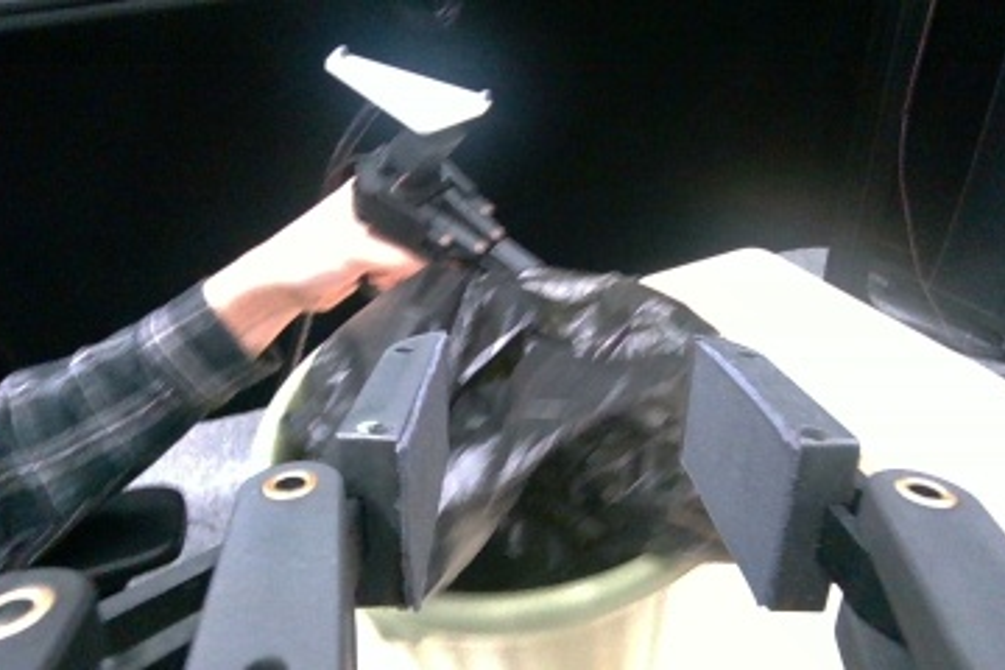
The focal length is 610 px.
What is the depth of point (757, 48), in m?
1.270
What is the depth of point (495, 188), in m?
1.218
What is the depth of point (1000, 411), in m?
0.488
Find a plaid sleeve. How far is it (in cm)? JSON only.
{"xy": [26, 456], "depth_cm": 37.7}
